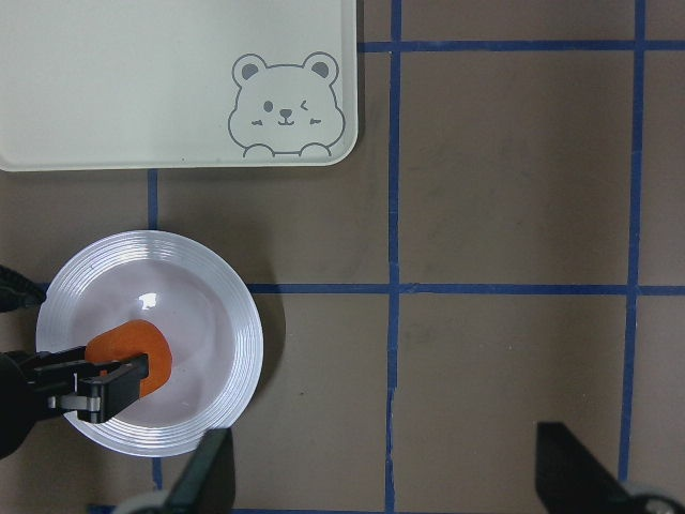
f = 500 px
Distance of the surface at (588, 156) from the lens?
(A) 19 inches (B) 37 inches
A
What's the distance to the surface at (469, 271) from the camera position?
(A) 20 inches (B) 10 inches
A
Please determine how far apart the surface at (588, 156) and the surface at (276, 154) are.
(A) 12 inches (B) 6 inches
A
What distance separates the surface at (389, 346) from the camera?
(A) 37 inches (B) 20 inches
B
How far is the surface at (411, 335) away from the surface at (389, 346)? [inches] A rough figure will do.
1 inch.
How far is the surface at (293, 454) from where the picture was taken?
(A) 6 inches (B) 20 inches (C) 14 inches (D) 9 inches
B
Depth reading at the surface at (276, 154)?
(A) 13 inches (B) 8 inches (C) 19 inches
C
